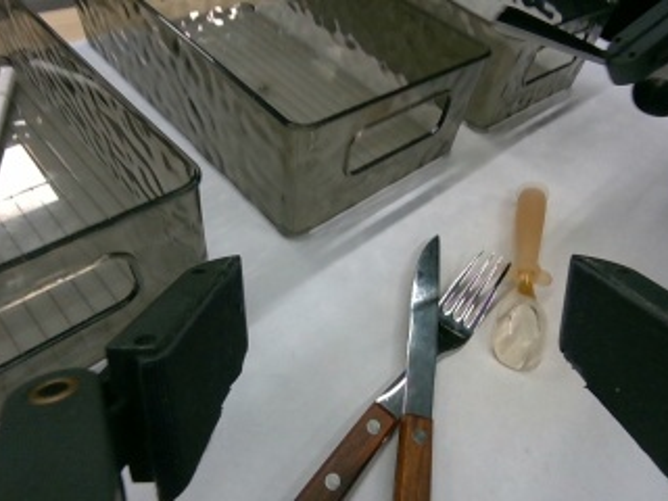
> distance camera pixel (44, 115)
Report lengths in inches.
12 in
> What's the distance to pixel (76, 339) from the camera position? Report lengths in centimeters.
18 cm
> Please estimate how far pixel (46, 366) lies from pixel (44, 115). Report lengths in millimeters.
188 mm
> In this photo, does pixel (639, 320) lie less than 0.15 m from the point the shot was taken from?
yes
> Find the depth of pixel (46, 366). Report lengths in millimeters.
179 mm
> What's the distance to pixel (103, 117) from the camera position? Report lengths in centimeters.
23 cm
